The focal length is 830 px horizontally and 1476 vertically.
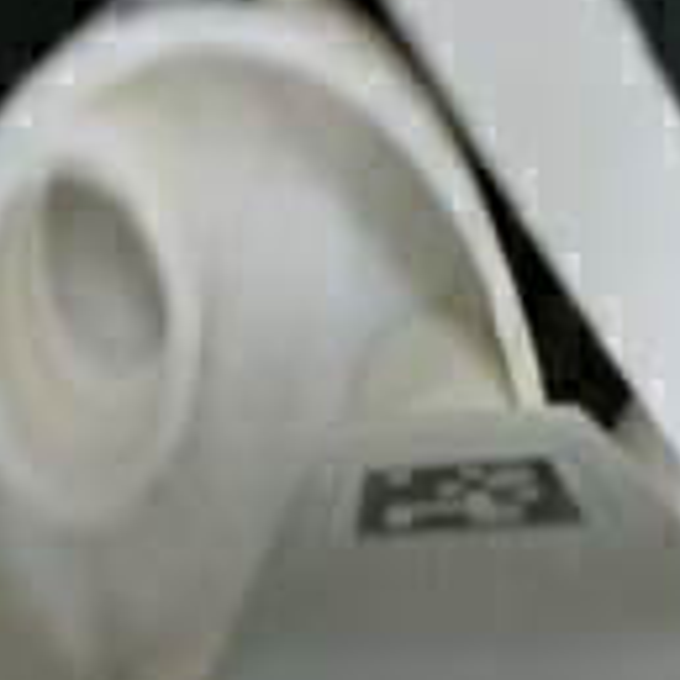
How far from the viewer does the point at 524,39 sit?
118 millimetres

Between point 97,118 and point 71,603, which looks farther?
point 71,603

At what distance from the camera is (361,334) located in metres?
0.152

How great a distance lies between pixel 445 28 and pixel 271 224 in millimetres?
43

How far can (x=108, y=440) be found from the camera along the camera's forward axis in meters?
0.153

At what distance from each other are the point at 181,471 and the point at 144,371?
0.012m

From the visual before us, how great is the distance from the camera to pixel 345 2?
0.466 feet

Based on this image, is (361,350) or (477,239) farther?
(361,350)

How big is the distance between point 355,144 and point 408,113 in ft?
0.066

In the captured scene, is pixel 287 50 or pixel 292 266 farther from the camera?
pixel 292 266

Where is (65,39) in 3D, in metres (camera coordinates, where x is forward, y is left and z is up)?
(0.144, 0.045, 0.028)

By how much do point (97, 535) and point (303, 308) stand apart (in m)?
0.045

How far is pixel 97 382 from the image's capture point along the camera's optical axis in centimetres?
15.3

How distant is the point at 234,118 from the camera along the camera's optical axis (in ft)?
0.469

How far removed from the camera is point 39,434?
0.493 feet

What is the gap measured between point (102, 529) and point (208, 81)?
51mm

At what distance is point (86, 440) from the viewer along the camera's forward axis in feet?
0.502

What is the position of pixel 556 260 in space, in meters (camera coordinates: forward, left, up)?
(0.124, -0.033, 0.007)

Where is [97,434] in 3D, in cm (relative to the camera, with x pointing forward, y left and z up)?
(15.3, 4.3, -1.0)

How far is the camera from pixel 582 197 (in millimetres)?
122

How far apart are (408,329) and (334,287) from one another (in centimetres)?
1.4
